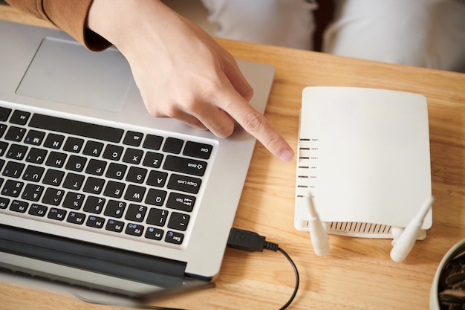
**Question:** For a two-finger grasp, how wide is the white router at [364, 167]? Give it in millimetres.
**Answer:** 126 millimetres

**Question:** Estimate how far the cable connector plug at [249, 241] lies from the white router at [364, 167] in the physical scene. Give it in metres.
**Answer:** 0.129 metres

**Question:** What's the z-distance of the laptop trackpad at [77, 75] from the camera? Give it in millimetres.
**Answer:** 741 millimetres

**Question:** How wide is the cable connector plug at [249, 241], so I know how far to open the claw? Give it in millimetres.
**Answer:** 19 millimetres

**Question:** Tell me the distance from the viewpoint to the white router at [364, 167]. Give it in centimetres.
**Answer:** 64.3 centimetres

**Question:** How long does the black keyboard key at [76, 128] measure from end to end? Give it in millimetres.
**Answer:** 95 millimetres

